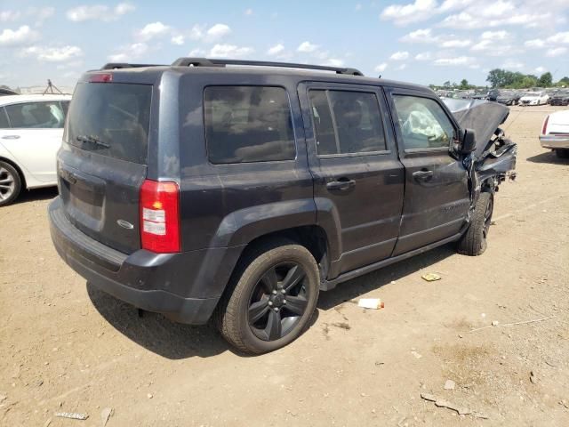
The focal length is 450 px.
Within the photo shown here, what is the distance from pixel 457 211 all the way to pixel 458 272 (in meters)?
0.67

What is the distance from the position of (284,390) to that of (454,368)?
1.20 metres

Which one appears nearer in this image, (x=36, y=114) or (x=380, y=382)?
(x=380, y=382)

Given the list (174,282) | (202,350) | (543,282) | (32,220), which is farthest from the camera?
(32,220)

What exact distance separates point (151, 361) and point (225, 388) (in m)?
0.59

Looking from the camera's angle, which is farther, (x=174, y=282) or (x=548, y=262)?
(x=548, y=262)

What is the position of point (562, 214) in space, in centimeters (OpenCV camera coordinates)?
(418, 2, 675)

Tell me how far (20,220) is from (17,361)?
3.61 metres

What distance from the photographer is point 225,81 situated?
272cm

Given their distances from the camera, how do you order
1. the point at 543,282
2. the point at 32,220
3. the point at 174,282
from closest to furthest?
1. the point at 174,282
2. the point at 543,282
3. the point at 32,220

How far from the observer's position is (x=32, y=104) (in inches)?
275

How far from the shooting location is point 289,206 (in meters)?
2.92

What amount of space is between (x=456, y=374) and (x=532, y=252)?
2934 millimetres

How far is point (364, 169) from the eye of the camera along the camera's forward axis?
341cm

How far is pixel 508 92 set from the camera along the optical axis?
54625 millimetres

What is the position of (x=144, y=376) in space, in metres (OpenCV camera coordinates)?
(-0.90, 1.05, 2.90)

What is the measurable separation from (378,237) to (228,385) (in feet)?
5.46

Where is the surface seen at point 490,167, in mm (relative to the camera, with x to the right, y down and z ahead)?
(2410, -536, 5262)

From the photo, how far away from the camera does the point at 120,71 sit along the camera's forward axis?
2.87 m

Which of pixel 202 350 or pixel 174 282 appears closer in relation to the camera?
pixel 174 282

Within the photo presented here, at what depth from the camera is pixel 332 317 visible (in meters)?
3.73

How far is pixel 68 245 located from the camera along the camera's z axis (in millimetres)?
3010

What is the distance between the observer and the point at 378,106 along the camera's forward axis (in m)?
3.65
